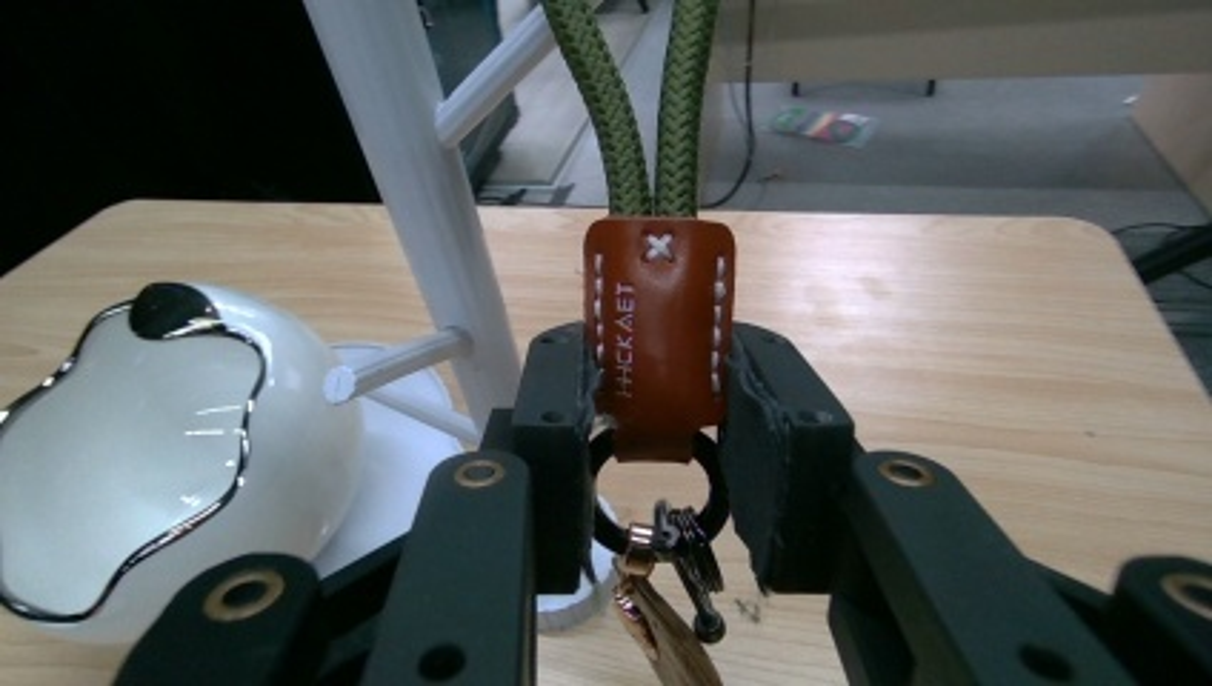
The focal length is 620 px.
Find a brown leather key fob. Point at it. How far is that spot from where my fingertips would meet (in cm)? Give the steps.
Where the fingertips would meet: pixel (653, 378), depth ≈ 11.2 cm
Brown leather key fob: pixel (658, 261), depth ≈ 9.1 cm
Forward = object depth - fingertip depth = 9.1 - 11.2 = -2.1 cm
Right of the fingertips ≈ -0.1 cm
Down from the fingertips ≈ -1.8 cm
Total distance = √(forward² + right² + down²) = √((-2.1)² + (-0.1)² + (-1.8)²) = 2.8 cm
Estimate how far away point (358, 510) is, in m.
0.277
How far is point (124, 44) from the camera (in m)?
1.053
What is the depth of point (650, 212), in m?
0.097
